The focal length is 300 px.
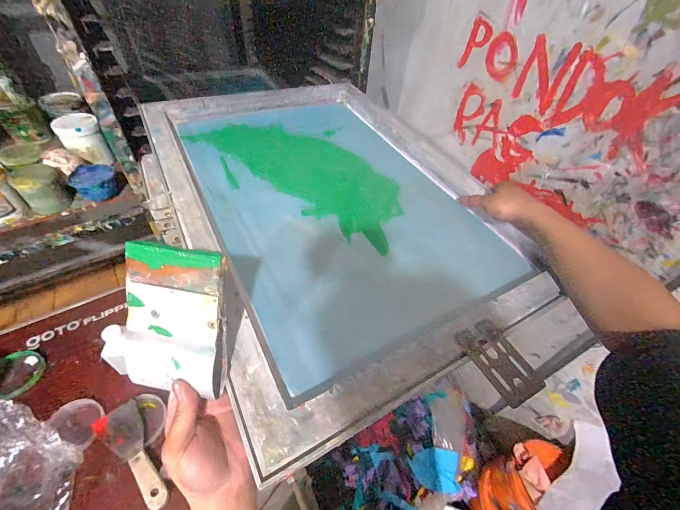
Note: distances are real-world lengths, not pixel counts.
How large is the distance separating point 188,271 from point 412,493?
1.009 meters

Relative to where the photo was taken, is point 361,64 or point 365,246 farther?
point 361,64

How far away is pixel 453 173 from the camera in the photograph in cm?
55.6

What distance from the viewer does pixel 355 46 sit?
0.731 m

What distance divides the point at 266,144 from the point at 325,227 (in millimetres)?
252

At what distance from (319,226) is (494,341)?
10.48 inches

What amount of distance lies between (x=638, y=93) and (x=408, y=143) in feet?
1.511

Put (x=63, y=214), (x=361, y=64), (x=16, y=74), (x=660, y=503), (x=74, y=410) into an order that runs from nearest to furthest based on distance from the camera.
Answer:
(x=660, y=503)
(x=74, y=410)
(x=361, y=64)
(x=63, y=214)
(x=16, y=74)

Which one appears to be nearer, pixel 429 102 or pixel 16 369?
pixel 16 369

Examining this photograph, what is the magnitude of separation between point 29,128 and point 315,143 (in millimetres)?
1122

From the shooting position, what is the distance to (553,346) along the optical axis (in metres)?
0.929

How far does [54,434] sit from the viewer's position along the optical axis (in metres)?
0.534

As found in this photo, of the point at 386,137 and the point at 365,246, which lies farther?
the point at 386,137

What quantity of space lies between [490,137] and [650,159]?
346 millimetres

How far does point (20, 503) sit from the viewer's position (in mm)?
487

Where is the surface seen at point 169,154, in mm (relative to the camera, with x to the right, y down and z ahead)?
(-278, -163, 496)

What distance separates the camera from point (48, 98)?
103.8cm

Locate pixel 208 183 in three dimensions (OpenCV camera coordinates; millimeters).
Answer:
(-212, -115, 489)

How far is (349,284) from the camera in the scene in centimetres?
37.4

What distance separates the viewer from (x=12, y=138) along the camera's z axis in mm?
1025

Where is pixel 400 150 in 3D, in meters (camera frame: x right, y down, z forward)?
(0.123, -0.214, 0.621)

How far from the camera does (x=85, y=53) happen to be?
476 mm

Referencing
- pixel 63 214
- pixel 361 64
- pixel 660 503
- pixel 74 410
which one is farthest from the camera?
pixel 63 214
